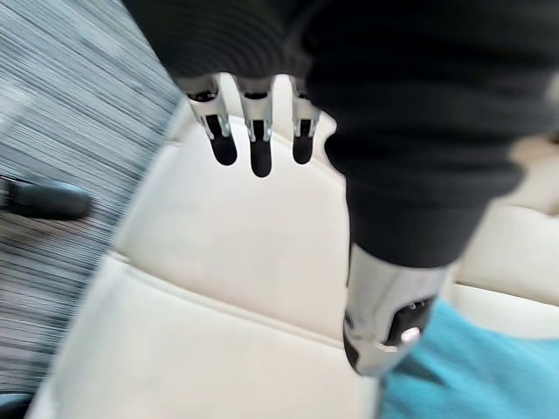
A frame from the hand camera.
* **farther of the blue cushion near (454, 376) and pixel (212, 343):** The blue cushion near (454, 376).
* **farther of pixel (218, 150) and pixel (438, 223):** Pixel (218, 150).
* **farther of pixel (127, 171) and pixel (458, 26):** Pixel (127, 171).
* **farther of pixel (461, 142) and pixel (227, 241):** Pixel (227, 241).
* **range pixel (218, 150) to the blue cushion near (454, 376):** 14.2 inches.
